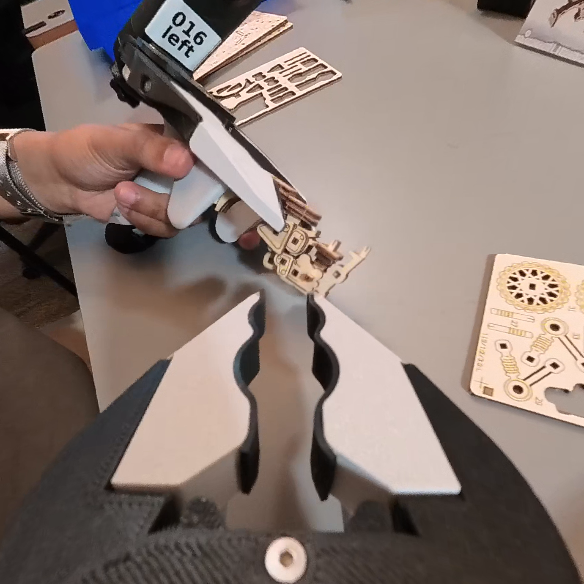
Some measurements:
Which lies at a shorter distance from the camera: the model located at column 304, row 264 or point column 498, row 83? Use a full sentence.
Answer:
Of the model located at column 304, row 264 and point column 498, row 83, nearest the camera position is the model located at column 304, row 264.
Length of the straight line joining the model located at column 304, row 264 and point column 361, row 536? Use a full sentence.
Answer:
Point column 361, row 536 lies at a distance from the model located at column 304, row 264 of about 136 mm.
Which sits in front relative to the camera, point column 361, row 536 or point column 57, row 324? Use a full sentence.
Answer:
Out of point column 361, row 536 and point column 57, row 324, closest to the camera is point column 361, row 536.
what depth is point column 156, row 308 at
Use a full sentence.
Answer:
The distance from the camera to point column 156, row 308 is 235 mm.
